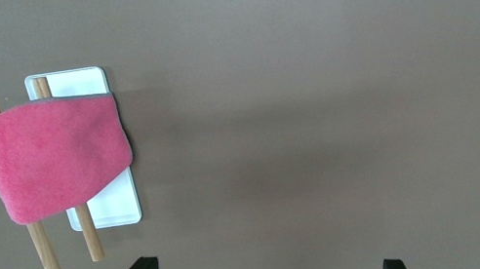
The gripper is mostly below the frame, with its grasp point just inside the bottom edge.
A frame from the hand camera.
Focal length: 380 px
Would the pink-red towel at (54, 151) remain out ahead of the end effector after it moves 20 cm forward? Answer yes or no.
Yes.

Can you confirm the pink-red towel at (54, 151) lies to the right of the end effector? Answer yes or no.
No.

